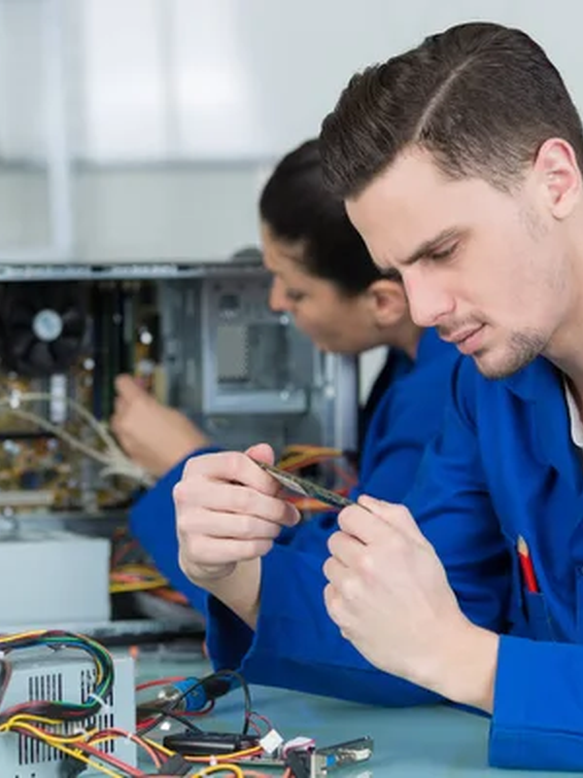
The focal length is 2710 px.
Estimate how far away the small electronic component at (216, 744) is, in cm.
243.1
